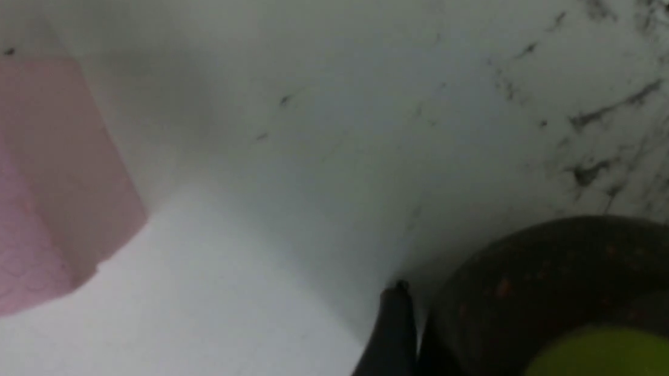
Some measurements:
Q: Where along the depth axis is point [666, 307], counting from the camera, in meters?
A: Roughly 0.089 m
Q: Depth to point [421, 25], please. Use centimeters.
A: Roughly 10.0 cm
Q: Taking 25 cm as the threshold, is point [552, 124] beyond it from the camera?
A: No
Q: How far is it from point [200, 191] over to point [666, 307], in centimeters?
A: Roughly 8.7 cm
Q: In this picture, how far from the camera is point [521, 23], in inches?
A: Roughly 3.9 in
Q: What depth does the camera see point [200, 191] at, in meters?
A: Roughly 0.112 m
